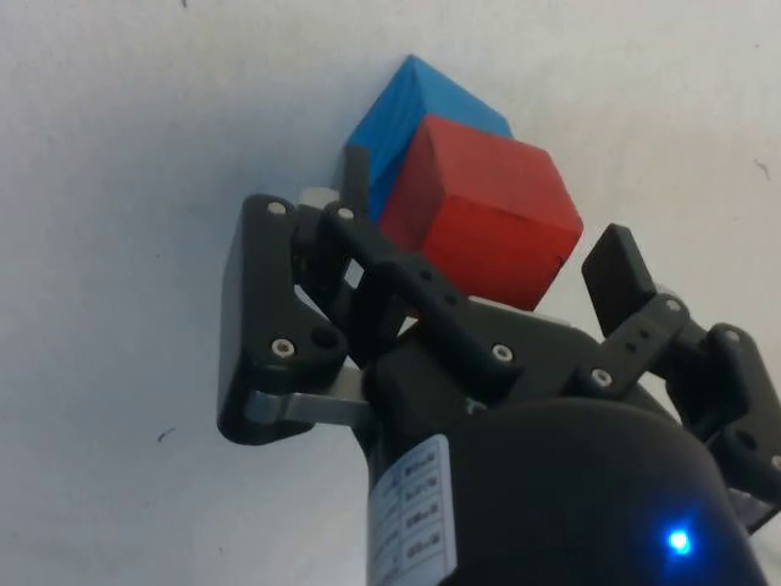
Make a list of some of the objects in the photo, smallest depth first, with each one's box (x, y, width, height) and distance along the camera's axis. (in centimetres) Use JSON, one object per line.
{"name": "red cube", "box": [381, 116, 201, 194], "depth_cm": 20.8}
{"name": "blue cube", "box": [348, 55, 165, 167], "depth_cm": 26.8}

